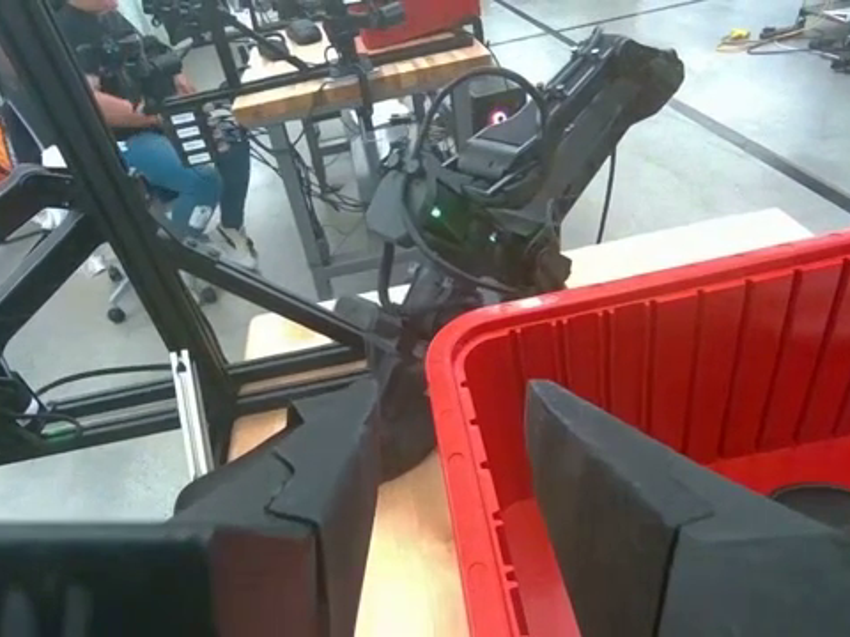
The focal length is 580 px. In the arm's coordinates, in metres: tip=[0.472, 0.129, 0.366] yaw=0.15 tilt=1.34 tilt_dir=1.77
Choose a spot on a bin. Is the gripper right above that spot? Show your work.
Bin: at (778, 354)
Where the gripper would land: below the picture
Offset right in the picture: about 0.221 m
Offset up in the picture: about 0.252 m
Picture right, in the arm's axes = (cos(yaw), sin(yaw)) = (cos(0.15), sin(0.15)) = (0.989, 0.149)
Picture up, in the arm's axes = (-sin(yaw), cos(yaw)) = (-0.149, 0.989)
Move = offset right * picture right + offset up * picture up = 0.221 * (0.989, 0.149) + 0.252 * (-0.149, 0.989) = (0.181, 0.282) m
Goal = tip + move = (0.472, 0.129) + (0.181, 0.282) = (0.653, 0.411) m
Distance to move = sqrt(0.181^2 + 0.282^2) = 0.335 m
Lined up (within 0.02 m)? 0.335 >= 0.02, so no
